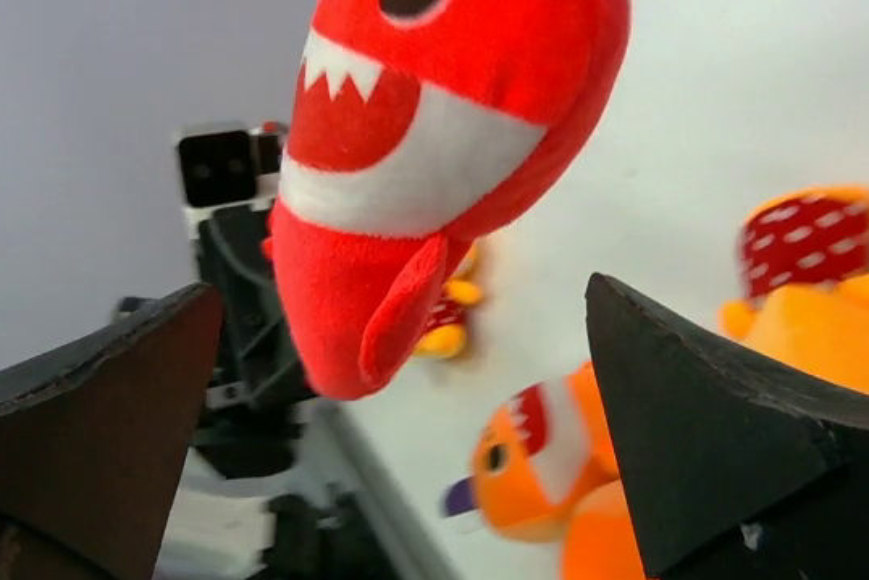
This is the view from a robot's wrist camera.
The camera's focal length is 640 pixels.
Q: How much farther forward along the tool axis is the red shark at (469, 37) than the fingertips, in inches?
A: Around 2.1 in.
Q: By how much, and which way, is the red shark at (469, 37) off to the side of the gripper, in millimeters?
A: 17 mm right.
